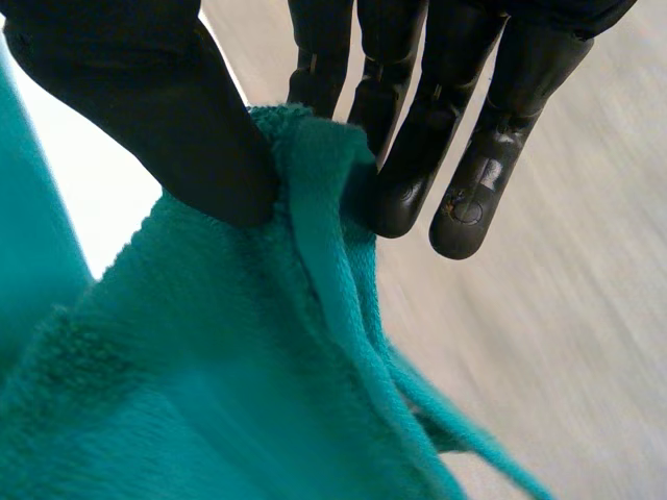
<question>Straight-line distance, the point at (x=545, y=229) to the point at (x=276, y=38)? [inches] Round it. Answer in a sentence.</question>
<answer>The direct distance between the point at (x=545, y=229) and the point at (x=276, y=38) works out to 20 in.</answer>
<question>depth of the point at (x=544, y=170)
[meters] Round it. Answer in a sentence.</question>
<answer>The z-distance from the camera to the point at (x=544, y=170) is 0.52 m.</answer>
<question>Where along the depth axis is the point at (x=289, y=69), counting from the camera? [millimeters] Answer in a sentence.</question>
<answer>In this image, the depth of the point at (x=289, y=69) is roughly 666 mm.</answer>
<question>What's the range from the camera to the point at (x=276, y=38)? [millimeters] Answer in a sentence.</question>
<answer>Relative to the camera, the point at (x=276, y=38) sits at a depth of 675 mm.</answer>
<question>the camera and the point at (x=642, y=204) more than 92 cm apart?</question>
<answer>no</answer>
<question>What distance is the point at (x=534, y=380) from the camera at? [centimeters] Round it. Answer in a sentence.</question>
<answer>Seen from the camera, the point at (x=534, y=380) lies at a depth of 52 cm.</answer>
